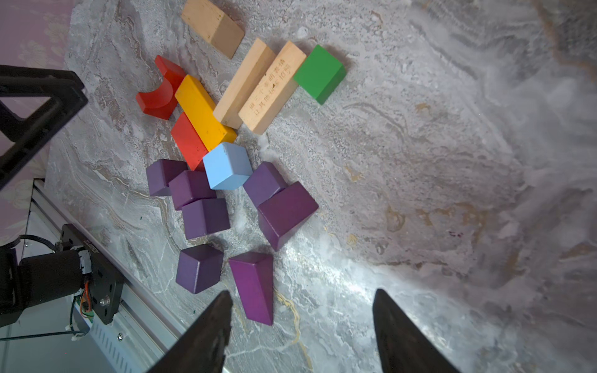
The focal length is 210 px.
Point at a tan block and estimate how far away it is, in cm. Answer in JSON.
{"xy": [276, 87], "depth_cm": 17.9}
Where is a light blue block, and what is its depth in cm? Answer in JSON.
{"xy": [229, 170], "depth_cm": 17.9}
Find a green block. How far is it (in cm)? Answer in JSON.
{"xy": [320, 74], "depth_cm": 16.2}
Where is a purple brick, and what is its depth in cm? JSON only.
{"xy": [252, 266], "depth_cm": 17.1}
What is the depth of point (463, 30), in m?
0.136
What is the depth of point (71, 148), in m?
0.391
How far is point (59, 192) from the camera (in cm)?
40.8
